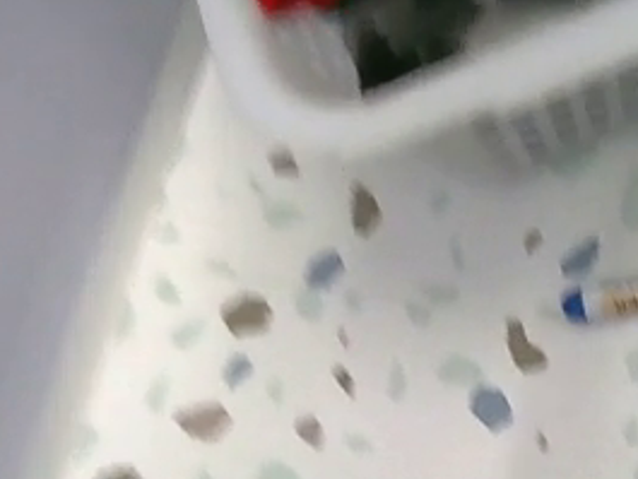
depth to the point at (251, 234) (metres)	0.359
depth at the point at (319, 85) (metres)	0.251
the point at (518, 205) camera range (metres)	0.317
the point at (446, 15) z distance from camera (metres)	0.262
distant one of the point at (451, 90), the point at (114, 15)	point at (114, 15)
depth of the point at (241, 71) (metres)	0.244
